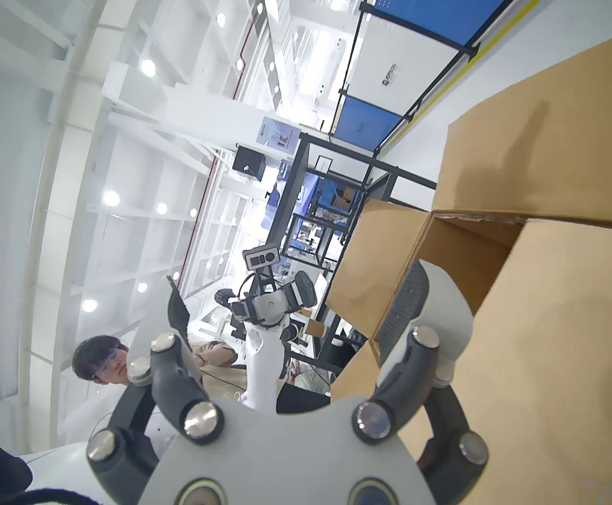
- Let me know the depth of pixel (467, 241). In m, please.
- Around 0.340 meters.
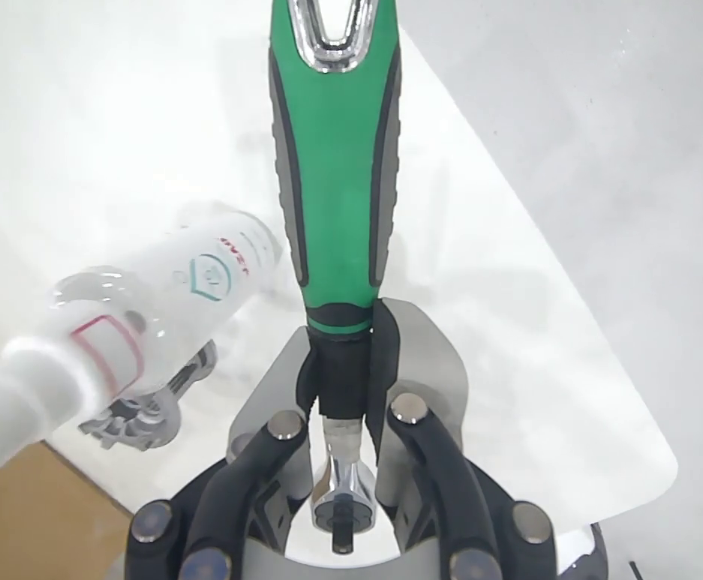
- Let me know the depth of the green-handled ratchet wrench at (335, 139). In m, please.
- Around 0.076 meters.
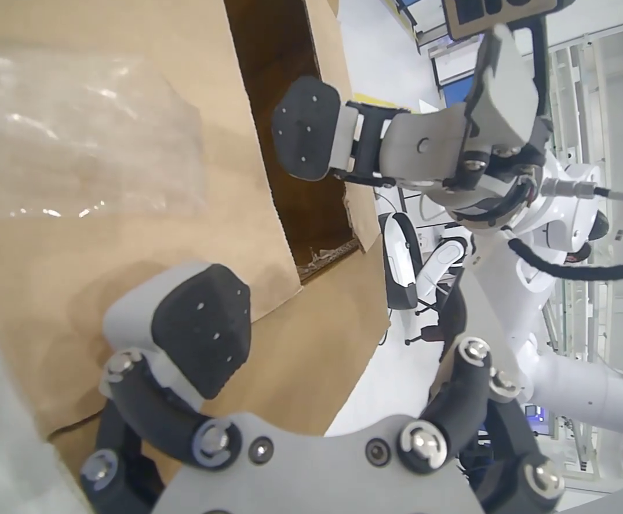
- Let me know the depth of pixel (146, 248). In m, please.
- Around 0.113 meters.
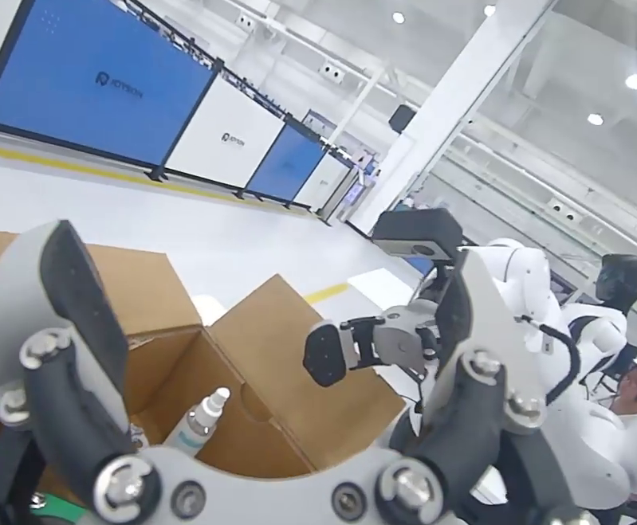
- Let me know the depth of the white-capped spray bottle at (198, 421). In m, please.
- Around 0.426 meters.
